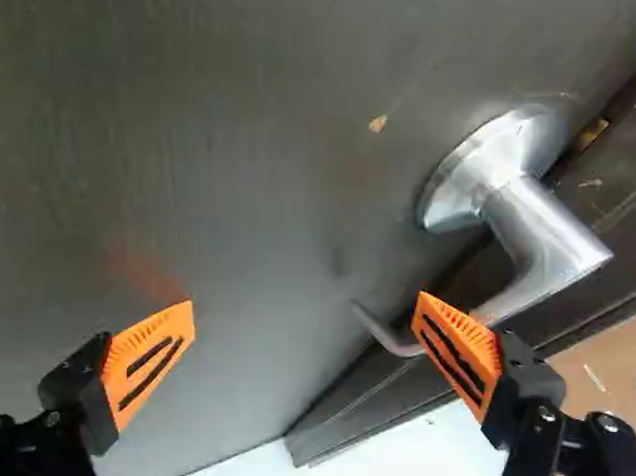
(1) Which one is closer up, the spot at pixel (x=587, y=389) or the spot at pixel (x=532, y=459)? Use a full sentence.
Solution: Checking the spot at pixel (x=587, y=389) against the spot at pixel (x=532, y=459), the one with less depth is the spot at pixel (x=532, y=459).
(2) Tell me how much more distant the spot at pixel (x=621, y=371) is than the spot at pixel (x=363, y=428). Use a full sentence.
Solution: Measured from the camera, the spot at pixel (x=621, y=371) sits behind the spot at pixel (x=363, y=428) by 263 mm.
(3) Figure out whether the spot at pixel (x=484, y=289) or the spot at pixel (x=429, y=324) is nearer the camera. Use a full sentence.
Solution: Between the spot at pixel (x=429, y=324) and the spot at pixel (x=484, y=289), the one that comes first in depth is the spot at pixel (x=429, y=324).
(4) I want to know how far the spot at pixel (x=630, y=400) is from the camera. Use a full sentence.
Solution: From the viewpoint of this photo, the spot at pixel (x=630, y=400) is 737 mm away.
